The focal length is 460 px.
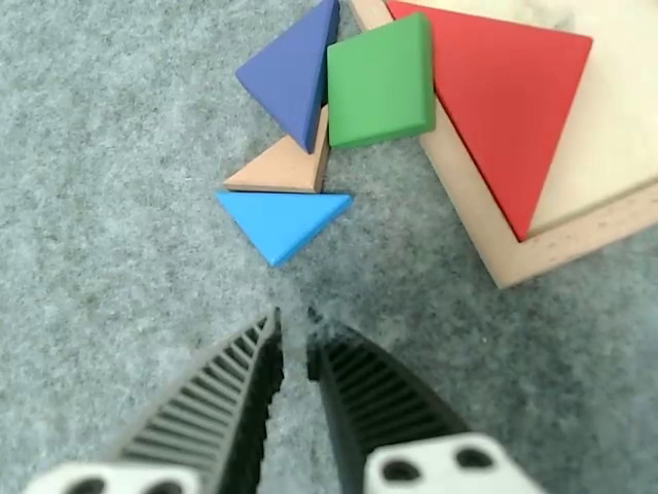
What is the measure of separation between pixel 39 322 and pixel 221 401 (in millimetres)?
126

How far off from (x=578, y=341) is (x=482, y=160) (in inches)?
2.38

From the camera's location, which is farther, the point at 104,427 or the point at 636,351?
the point at 104,427

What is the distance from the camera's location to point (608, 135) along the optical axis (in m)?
0.14

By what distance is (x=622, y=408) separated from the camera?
5.08 inches

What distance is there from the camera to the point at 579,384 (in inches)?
5.23

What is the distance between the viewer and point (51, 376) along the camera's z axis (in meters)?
0.17

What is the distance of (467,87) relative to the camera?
0.15 m

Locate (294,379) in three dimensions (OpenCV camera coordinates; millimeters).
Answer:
(-10, 42, 153)

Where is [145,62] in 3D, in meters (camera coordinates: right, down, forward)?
(-0.077, -0.081, 0.200)

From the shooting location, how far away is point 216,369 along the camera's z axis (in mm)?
104

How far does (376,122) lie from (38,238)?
145 millimetres

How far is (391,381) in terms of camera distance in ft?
0.33

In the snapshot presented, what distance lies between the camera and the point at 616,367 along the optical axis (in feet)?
0.43

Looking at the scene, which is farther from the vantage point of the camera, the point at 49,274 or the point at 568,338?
the point at 49,274

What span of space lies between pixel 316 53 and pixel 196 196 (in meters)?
0.07

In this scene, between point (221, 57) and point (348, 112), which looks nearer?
point (348, 112)

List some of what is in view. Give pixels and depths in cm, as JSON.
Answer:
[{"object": "tan triangle", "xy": [286, 170], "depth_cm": 16.1}, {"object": "light-blue triangle", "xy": [280, 218], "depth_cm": 15.7}]
